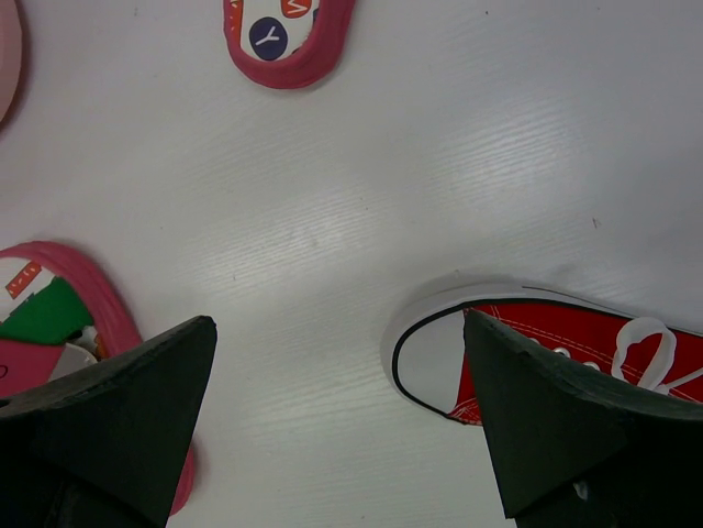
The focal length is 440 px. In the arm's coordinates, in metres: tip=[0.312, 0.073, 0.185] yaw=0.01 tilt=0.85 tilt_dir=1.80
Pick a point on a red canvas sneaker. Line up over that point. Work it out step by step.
Red canvas sneaker: pixel (655, 356)
Spot straight below the gripper: (403, 283)
Gap right in the picture ≈ 0.134 m
Gap up in the picture ≈ -0.031 m
Picture right, in the arm's axes = (cos(yaw), sin(yaw)) = (cos(0.01), sin(0.01)) = (1.000, 0.010)
Picture up, in the arm's axes = (-sin(yaw), cos(yaw)) = (-0.010, 1.000)
Move = gap right · picture right + gap up · picture up = 0.134 · (1.000, 0.010) + (-0.031) · (-0.010, 1.000) = (0.134, -0.030) m
Goal = tip + move = (0.312, 0.073) + (0.134, -0.030) = (0.446, 0.043) m
Length of the move = √(0.134² + (-0.030)²) = 0.137 m
Lined up before moving (within 0.02 m)? 0.137 ≥ 0.02, so no
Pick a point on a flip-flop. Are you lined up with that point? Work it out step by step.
Flip-flop: pixel (287, 43)
Spot straight below the gripper: (403, 283)
Gap right in the picture ≈ -0.063 m
Gap up in the picture ≈ 0.152 m
Picture right, in the arm's axes = (cos(yaw), sin(yaw)) = (cos(0.01), sin(0.01)) = (1.000, 0.010)
Picture up, in the arm's axes = (-sin(yaw), cos(yaw)) = (-0.010, 1.000)
Move = gap right · picture right + gap up · picture up = -0.063 · (1.000, 0.010) + 0.152 · (-0.010, 1.000) = (-0.065, 0.151) m
Goal = tip + move = (0.312, 0.073) + (-0.065, 0.151) = (0.247, 0.224) m
Length of the move = √((-0.065)² + 0.151²) = 0.164 m
Lined up (within 0.02 m)? 0.164 ≥ 0.02, so no
